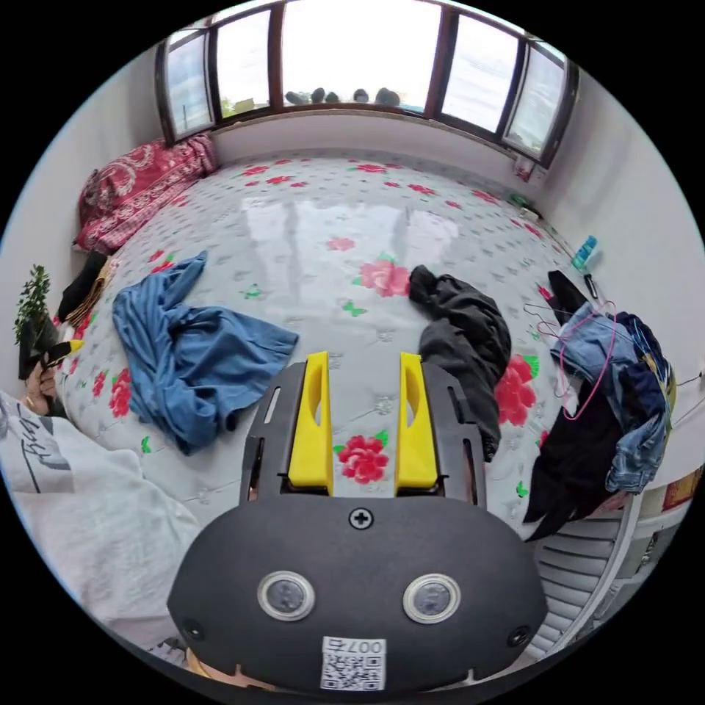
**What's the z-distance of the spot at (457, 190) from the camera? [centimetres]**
72 centimetres.

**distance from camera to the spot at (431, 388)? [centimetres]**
9 centimetres.

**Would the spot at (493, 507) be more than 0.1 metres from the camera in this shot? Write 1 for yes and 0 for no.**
1

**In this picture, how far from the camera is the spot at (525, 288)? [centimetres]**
42 centimetres.

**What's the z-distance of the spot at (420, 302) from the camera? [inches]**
14 inches.

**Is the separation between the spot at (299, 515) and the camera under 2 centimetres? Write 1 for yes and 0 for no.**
0

